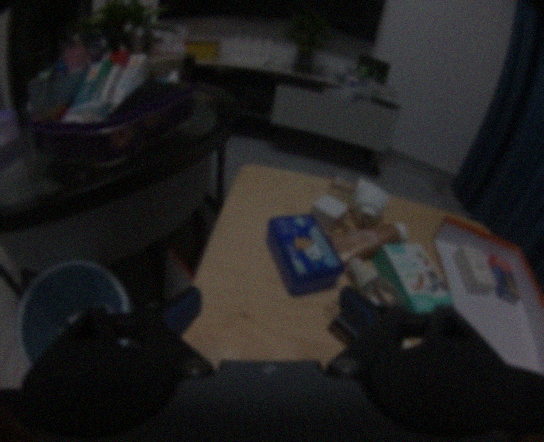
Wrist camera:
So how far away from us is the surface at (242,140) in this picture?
1.361 m
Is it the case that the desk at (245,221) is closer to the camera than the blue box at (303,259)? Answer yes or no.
No
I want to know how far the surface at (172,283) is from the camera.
0.551 m
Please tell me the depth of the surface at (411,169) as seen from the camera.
1.563 m
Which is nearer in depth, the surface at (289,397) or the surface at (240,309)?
The surface at (289,397)
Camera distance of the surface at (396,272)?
0.257 m
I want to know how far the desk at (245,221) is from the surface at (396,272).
0.194 m
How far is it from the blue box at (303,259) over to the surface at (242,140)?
1.255 m
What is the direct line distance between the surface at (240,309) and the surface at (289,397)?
0.189 m
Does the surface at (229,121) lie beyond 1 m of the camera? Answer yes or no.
No
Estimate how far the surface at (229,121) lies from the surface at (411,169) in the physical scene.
1.577 m
